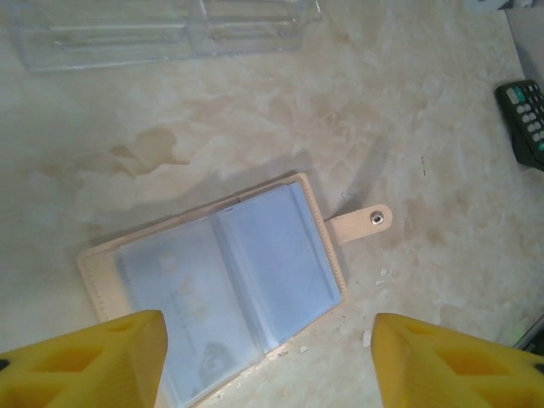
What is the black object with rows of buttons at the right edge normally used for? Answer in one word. Calculating
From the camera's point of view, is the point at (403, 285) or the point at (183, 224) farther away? the point at (403, 285)
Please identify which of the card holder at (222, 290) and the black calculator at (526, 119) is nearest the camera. the card holder
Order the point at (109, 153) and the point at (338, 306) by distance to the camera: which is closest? the point at (109, 153)
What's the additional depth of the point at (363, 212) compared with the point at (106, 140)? around 7.0 cm
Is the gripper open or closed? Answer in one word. Open
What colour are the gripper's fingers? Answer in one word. Yellow
